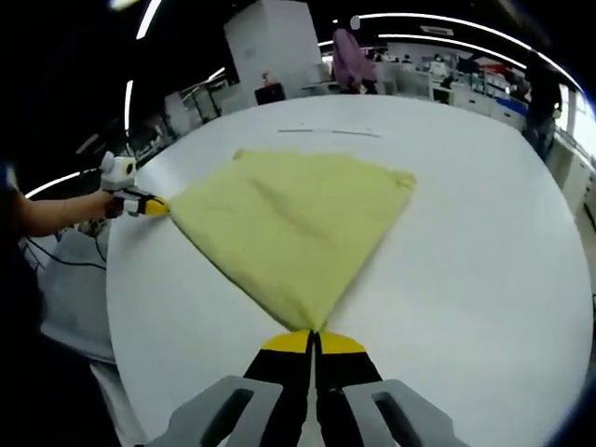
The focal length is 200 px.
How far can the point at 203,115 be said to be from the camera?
3977 mm

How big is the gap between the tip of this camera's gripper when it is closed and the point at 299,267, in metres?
0.048

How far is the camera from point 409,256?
154 millimetres

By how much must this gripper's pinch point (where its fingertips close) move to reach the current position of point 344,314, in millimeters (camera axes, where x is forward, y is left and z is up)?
(6, -14, 2)

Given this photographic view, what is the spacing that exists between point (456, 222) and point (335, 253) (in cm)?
13.5

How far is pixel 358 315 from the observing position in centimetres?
13.1

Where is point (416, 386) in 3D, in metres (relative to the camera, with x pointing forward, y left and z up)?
(0.086, -0.069, -0.094)

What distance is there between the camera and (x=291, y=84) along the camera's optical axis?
2.215 metres

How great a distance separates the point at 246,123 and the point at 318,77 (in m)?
2.057

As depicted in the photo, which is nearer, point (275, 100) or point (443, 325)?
point (443, 325)

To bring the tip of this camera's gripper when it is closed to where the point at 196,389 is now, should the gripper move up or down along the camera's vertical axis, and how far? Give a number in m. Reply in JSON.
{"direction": "down", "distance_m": 0.066}

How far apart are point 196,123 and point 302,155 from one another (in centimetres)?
565.9

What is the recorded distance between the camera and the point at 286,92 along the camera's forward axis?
2.285m

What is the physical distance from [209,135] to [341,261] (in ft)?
3.338

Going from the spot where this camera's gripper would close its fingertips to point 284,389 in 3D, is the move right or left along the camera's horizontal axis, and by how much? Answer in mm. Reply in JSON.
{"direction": "left", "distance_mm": 20}

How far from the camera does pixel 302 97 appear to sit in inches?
93.02

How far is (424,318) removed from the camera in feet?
0.382

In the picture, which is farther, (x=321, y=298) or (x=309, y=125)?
(x=309, y=125)

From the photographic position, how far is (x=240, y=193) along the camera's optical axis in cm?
26.9

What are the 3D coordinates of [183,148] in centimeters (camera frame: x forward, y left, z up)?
(81.5, 66.4, 48.7)

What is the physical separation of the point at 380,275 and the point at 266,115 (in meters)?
0.858

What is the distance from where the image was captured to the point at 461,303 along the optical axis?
0.113m

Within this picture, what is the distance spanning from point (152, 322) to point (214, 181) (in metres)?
0.273

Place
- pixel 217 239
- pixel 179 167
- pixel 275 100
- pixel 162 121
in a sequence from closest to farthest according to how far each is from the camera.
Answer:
pixel 217 239
pixel 179 167
pixel 275 100
pixel 162 121

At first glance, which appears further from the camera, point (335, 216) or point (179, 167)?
point (179, 167)

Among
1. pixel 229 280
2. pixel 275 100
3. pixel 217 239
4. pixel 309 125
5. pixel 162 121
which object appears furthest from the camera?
pixel 162 121

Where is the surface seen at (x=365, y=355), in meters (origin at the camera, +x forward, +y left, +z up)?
(0.077, -0.026, -0.053)
